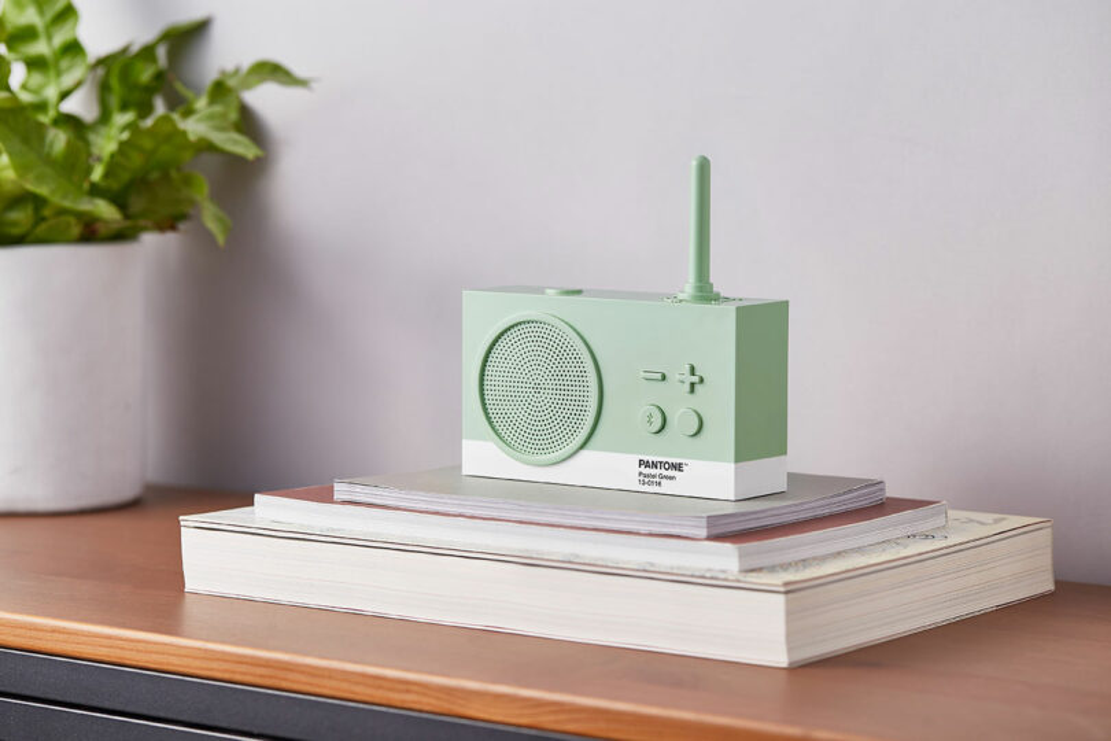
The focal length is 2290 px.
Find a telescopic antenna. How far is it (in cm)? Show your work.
Location: (700, 236)
Edges: (700, 155), (700, 302)
Size in the image = 302 - 155 = 147 px
Real size ≈ 6.4 cm
Depth = focal length × real size / size in the image = 2290 × 6.4 / 147 = 99.7 cm
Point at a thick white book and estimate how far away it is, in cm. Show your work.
Location: (634, 597)
Edges: (188, 577), (1045, 590)
Size in the image = √((1045 - 188)² + (590 - 577)²) = 857 px
Real size ≈ 35.4 cm
Depth = focal length × real size / size in the image = 2290 × 35.4 / 857 = 94.6 cm
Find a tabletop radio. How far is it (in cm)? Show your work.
Location: (630, 384)
Edges: (462, 384), (786, 384)
Size in the image = 786 - 462 = 324 px
Real size ≈ 14.0 cm
Depth = focal length × real size / size in the image = 2290 × 14.0 / 324 = 99.0 cm
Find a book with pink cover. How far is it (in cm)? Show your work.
Location: (594, 541)
Edges: (259, 524), (940, 524)
Size in the image = 940 - 259 = 681 px
Real size ≈ 28.4 cm
Depth = focal length × real size / size in the image = 2290 × 28.4 / 681 = 95.5 cm
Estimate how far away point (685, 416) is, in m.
0.973
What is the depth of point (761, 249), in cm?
115.8
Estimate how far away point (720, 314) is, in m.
0.963
